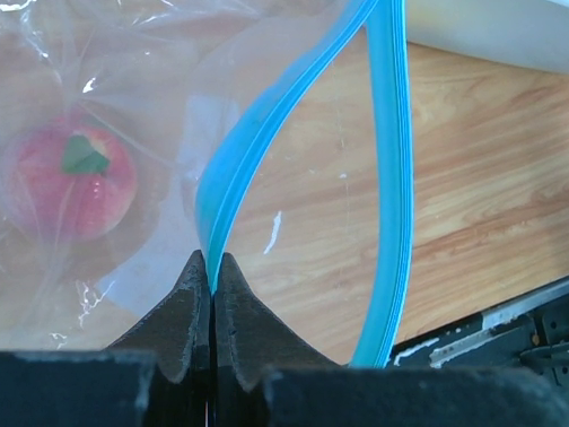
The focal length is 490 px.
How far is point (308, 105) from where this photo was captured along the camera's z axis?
37.1 cm

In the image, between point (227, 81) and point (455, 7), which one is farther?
point (227, 81)

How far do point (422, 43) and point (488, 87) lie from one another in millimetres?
81

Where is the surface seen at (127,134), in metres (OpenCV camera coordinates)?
(-0.108, -0.054, 0.323)

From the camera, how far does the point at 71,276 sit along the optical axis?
301 mm

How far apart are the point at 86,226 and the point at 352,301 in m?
0.203

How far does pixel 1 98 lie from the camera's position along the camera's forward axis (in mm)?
286

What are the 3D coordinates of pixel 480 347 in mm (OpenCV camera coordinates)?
(159, 110, 427)

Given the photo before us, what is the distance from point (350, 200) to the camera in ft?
1.255

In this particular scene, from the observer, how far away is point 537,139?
1.510 feet

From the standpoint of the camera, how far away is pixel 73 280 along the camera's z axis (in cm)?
30.2

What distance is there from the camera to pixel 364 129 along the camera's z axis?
0.390 m

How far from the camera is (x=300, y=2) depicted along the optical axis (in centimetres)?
37.9

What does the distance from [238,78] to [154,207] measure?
0.115 meters

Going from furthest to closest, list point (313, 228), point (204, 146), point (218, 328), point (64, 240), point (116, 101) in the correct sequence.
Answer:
point (313, 228)
point (204, 146)
point (116, 101)
point (64, 240)
point (218, 328)

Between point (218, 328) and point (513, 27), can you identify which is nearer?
point (218, 328)

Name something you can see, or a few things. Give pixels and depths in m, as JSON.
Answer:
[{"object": "pink peach", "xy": [68, 182], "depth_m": 0.300}]

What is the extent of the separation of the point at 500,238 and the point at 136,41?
1.103ft
